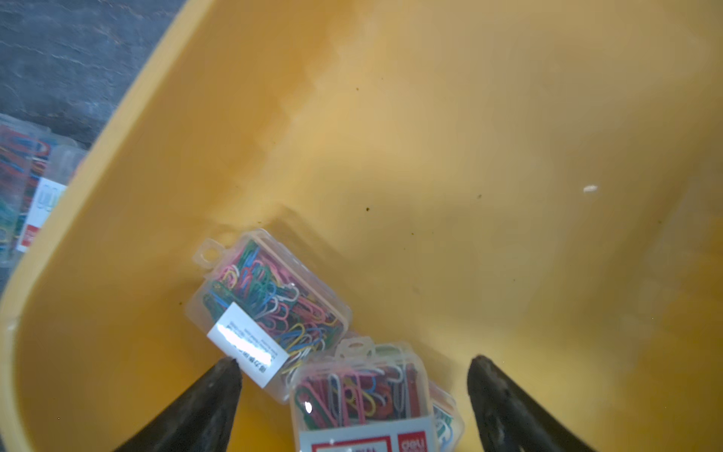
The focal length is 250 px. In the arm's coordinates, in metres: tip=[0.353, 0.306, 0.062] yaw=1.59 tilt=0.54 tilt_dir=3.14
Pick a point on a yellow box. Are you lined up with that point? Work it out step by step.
Yellow box: pixel (97, 235)
Spot straight below the gripper: (354, 330)
Offset right in the image ≈ -0.088 m
Offset up in the image ≈ 0.047 m
Image right, in the arm's axes = (cos(yaw), sin(yaw)) = (cos(1.59), sin(1.59)) = (-0.019, 1.000)
Image up, in the arm's axes = (-sin(yaw), cos(yaw)) = (-1.000, -0.019)
Move = offset right · image right + offset up · image up = -0.088 · (-0.019, 1.000) + 0.047 · (-1.000, -0.019) = (-0.045, -0.089) m
New position = tip + move = (0.353, 0.306) + (-0.045, -0.089) = (0.308, 0.217) m
Distance to move = √((-0.045)² + (-0.089)²) = 0.100 m
Lined up (within 0.02 m)? 0.100 ≥ 0.02, so no
